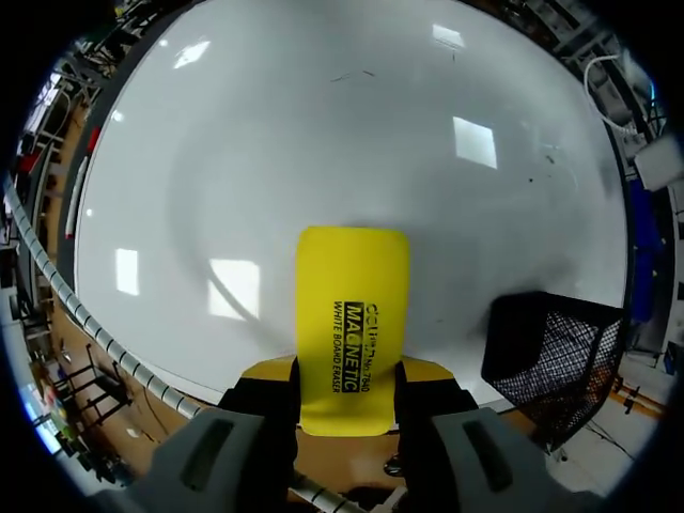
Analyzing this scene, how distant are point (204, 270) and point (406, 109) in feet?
0.618

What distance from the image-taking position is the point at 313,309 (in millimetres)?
88

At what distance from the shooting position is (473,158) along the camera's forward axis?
141 mm

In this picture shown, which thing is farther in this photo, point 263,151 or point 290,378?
point 263,151

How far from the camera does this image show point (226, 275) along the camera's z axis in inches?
5.33

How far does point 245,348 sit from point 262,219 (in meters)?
0.089

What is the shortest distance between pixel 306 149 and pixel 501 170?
154 millimetres

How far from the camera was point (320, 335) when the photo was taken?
0.088 meters

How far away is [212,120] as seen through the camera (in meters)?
0.132

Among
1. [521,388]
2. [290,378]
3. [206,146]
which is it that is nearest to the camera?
[290,378]

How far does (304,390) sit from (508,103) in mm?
290

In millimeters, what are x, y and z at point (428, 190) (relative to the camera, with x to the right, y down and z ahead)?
(54, -48, 140)

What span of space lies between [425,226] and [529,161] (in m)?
0.137

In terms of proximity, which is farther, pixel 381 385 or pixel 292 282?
pixel 292 282

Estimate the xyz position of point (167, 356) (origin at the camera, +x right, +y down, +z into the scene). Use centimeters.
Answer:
(-15.5, 8.2, 13.5)

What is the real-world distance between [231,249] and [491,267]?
18.3 cm

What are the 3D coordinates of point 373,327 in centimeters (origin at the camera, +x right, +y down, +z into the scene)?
(1.1, 2.7, 8.9)

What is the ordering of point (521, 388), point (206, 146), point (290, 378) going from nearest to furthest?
1. point (290, 378)
2. point (521, 388)
3. point (206, 146)

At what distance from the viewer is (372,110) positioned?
0.137 m

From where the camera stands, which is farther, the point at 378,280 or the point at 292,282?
the point at 292,282

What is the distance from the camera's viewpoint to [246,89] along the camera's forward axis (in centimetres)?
13.2

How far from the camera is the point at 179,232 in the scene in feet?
0.436

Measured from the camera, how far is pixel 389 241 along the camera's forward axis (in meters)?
0.091
